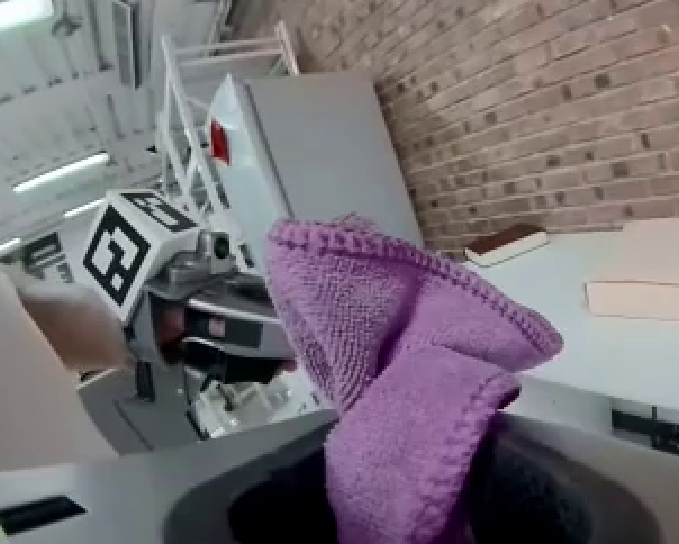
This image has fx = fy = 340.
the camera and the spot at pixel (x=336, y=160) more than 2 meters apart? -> No
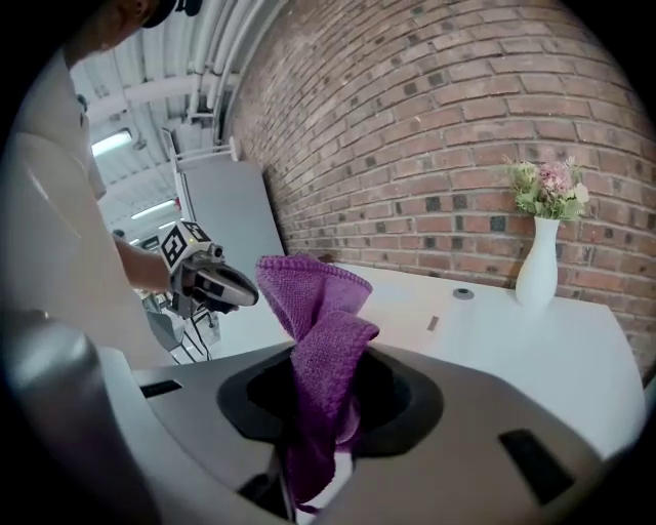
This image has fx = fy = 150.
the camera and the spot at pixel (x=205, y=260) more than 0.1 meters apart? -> Yes
